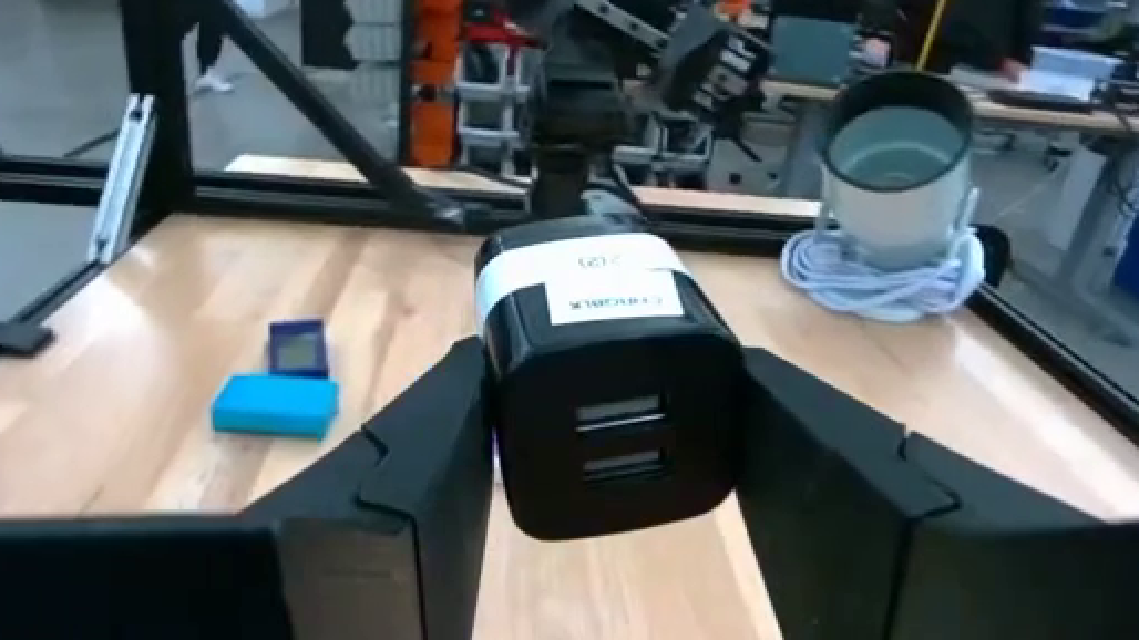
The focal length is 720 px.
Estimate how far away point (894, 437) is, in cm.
7.2
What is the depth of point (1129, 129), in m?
2.186
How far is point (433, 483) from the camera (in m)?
0.064
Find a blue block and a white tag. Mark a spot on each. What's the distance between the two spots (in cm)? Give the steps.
Blue block: at (264, 406), depth: about 39.0 cm
White tag: at (610, 295), depth: about 9.4 cm
Gap in the image plane: about 17.8 cm
Depth gap = 39.0 - 9.4 = 29.6 cm
Distance = sqrt(gap in the image plane^2 + depth gap^2) = sqrt(17.8^2 + 29.6^2) = 34.5 cm
